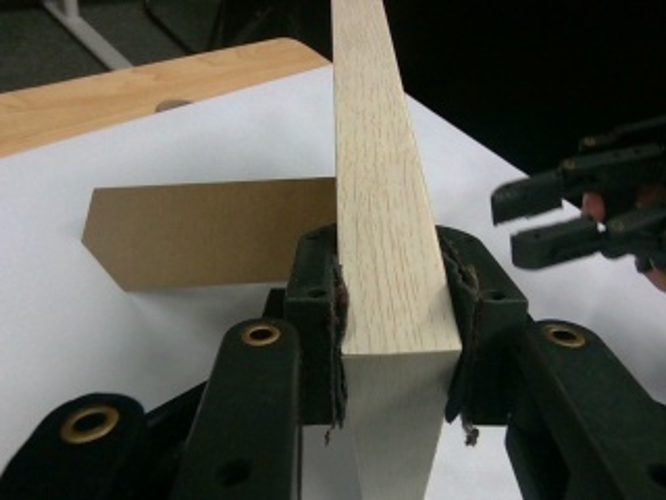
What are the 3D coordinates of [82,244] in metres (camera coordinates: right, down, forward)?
(-0.157, -0.003, 0.286)

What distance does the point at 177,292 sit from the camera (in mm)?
284

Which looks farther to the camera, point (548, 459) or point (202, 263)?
point (202, 263)

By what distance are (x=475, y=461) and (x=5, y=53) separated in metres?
1.718

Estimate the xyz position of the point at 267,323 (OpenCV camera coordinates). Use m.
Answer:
(-0.011, 0.012, 0.076)

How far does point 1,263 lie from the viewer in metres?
0.262

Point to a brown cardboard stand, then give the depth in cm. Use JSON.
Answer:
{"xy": [205, 244], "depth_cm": 27.0}

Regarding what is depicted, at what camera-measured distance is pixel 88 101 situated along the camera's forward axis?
1.345 feet

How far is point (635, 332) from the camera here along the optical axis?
38.7 cm

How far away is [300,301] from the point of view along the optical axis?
0.078 meters

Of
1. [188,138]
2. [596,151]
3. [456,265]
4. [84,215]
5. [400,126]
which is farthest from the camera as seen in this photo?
[188,138]

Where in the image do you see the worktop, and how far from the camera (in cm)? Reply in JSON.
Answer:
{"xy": [28, 313], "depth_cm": 24.8}

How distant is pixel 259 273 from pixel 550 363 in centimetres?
21.8

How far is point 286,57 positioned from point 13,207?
390mm

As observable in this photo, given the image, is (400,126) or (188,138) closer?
(400,126)

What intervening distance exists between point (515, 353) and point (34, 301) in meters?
0.266

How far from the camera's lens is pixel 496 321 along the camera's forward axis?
0.075m

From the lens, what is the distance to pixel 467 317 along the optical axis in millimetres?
76

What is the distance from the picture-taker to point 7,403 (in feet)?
0.712
